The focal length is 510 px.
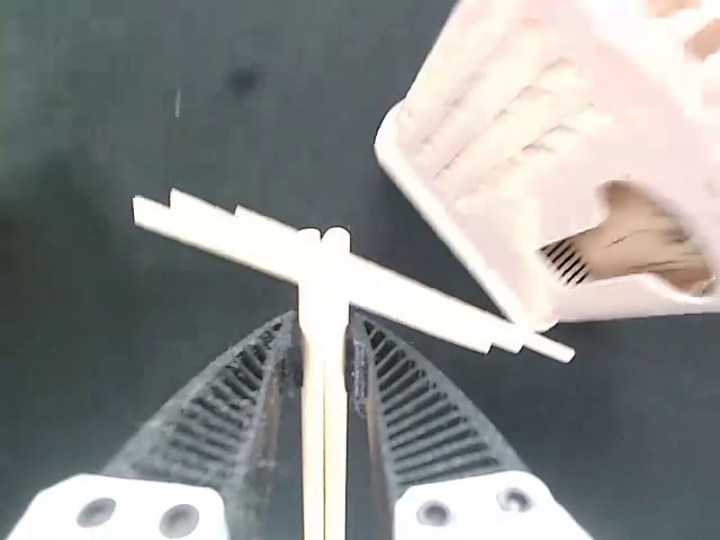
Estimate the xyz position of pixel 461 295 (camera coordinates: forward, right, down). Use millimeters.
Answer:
(273, 58, 17)

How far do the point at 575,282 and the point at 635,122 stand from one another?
9.8cm

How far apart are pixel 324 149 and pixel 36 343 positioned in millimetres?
166

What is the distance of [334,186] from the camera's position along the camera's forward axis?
10.65 inches

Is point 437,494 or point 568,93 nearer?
point 437,494

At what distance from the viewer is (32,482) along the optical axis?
0.727 ft

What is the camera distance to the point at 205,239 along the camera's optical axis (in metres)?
0.253

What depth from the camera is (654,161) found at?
14.8 cm

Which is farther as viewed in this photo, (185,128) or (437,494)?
(185,128)

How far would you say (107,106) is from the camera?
255 millimetres

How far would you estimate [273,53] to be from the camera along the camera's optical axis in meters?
0.277

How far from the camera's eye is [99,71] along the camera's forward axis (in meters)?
0.257

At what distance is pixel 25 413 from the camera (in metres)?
0.226

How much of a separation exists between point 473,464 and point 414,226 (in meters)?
0.200

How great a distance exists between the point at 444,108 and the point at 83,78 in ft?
0.593

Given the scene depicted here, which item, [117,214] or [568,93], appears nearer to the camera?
[568,93]

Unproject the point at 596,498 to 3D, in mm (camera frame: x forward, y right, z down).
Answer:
(268, 127, 123)
